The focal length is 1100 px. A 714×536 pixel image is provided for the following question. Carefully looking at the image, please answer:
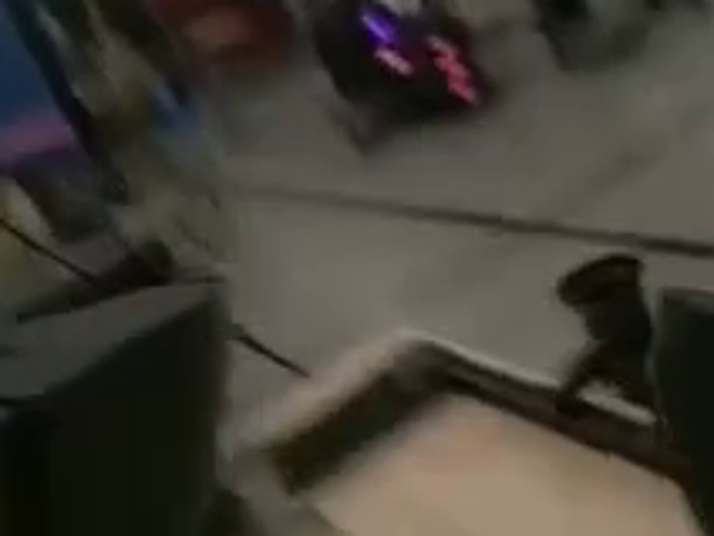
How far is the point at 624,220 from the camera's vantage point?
3449 mm

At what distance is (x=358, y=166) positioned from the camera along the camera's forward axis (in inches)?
214.22

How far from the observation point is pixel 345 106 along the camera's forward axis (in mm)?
5650

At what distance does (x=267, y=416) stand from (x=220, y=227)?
4579 mm

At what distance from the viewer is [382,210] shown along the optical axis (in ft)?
15.35

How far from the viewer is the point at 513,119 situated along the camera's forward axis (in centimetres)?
504.5

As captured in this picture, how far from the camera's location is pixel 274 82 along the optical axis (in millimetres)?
5677

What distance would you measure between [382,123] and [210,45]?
979 millimetres

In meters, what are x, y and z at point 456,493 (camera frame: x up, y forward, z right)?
(-0.146, 0.741, 0.065)

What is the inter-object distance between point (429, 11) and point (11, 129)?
462.3 centimetres

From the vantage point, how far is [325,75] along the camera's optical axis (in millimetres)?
5586

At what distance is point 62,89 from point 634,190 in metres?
2.90

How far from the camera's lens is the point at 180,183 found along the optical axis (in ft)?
18.31

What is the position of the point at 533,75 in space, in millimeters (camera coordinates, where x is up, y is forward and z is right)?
(989, 5538, 900)

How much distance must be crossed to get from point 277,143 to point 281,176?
0.586 feet

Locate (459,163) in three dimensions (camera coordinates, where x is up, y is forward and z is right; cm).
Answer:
(46.7, 479.4, 44.6)

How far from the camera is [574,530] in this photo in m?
0.65
